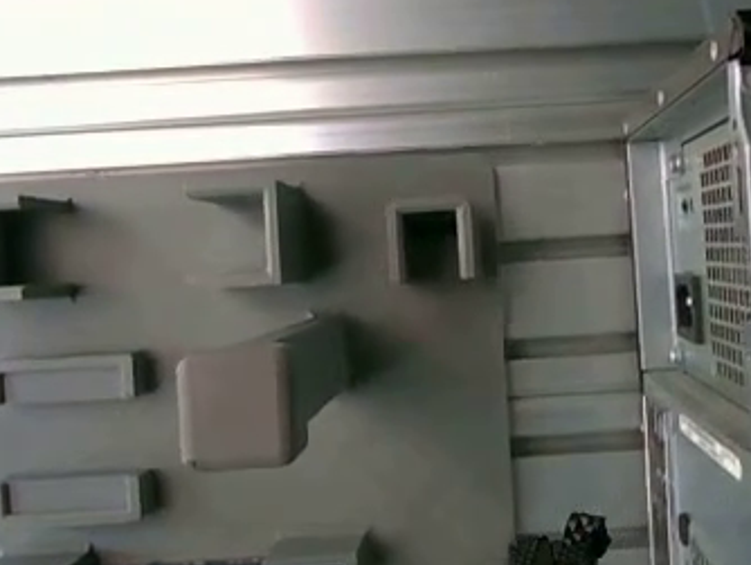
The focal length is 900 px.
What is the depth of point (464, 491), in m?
0.36
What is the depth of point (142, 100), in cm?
36.6
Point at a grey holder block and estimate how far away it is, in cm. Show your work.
Position in the image: (252, 395)
Opposite edges: (261, 339), (268, 467)
Apparent size = √((268 − 261)² + (467 − 339)²) = 128 px
Physical size ≈ 3.1 cm
Depth = focal length × physical size ÷ apparent size = 900 × 3.1 ÷ 128 = 21.8 cm
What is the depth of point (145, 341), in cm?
35.6
